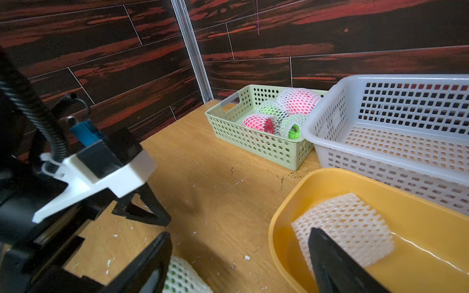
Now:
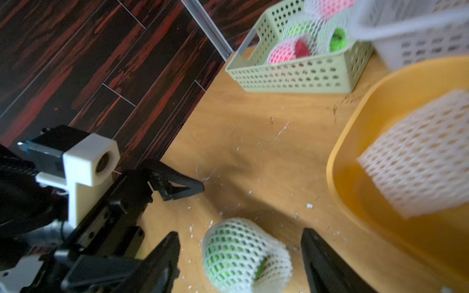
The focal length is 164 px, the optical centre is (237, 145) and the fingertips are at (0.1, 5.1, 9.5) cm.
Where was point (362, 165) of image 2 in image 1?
[294, 229]
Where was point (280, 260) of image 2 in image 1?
out of view
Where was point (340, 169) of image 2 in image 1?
[278, 229]
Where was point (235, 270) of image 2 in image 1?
out of view
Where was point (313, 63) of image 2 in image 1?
[275, 140]
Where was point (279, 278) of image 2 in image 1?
out of view
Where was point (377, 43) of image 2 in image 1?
[316, 145]
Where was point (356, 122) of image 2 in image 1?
[296, 194]
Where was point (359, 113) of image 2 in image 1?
[299, 188]
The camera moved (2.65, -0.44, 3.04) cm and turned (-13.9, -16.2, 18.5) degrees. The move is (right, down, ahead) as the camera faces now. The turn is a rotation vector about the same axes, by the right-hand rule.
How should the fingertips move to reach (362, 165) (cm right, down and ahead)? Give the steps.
In image 1: (294, 229)
Lens distortion: small
Without the rotation = (294, 229) rotated by (13.9, 16.2, -18.5) degrees = (366, 162)
Parallax in x = 366 - 362 = 4 px, too small to triangulate
Depth ≈ 18.3 cm
Right of the camera = (x - centre x) * depth / focal length = (362 - 237) * 18.3 / 164 = 13.9 cm
Down from the camera = (y - centre y) * depth / focal length = (165 - 145) * 18.3 / 164 = 2.2 cm
From the fingertips = (right, down, depth) - fingertips = (13.9, 2.2, 18.3) - (0.1, 5.1, 9.5) = (13.8, -2.9, 8.8) cm
Between the fingers? no
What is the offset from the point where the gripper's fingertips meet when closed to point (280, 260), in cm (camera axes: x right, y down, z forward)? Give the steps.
In image 1: out of view, so can't triangulate
Depth ≈ 18.2 cm
Right of the camera ≈ 4.8 cm
Down from the camera ≈ 12.0 cm
From the fingertips = (right, down, depth) - fingertips = (4.8, 12.0, 18.2) - (0.1, 5.1, 9.5) = (4.7, 6.9, 8.7) cm
Between the fingers? no
